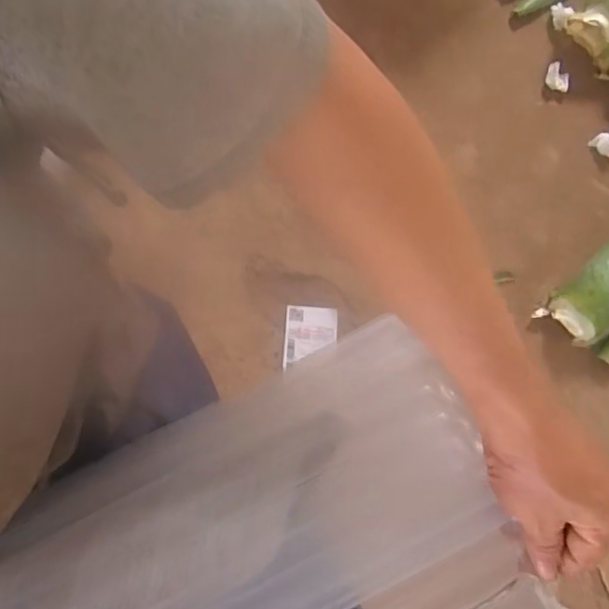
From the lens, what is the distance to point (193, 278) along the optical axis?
0.87 m

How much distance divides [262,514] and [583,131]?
869 mm

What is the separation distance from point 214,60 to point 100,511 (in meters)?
0.27

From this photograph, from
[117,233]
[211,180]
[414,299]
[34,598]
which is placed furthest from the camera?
[117,233]

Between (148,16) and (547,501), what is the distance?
307 millimetres

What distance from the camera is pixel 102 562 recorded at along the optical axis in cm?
33.6

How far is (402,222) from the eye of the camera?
0.917ft

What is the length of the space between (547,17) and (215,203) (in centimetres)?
65.9

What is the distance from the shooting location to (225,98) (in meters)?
0.22

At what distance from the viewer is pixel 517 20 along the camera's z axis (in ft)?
3.12

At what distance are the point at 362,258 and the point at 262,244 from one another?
1.913 feet

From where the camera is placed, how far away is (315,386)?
1.257 ft

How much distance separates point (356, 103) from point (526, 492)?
22.8cm

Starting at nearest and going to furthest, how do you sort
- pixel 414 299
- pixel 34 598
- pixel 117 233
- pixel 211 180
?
pixel 211 180 → pixel 414 299 → pixel 34 598 → pixel 117 233

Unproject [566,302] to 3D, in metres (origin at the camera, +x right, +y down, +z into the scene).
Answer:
(0.389, -0.008, 0.832)

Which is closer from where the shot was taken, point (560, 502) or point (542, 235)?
point (560, 502)

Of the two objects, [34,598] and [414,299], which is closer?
[414,299]

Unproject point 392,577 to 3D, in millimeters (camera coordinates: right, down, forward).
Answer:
(54, 161, 354)

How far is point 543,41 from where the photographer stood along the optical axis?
943 mm

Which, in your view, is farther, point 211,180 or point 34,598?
point 34,598

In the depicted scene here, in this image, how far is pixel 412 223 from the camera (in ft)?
0.91

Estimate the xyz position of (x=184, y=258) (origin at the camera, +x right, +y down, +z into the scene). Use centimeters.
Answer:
(-18.3, -7.6, 87.8)

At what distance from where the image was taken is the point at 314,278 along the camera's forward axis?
0.86 m
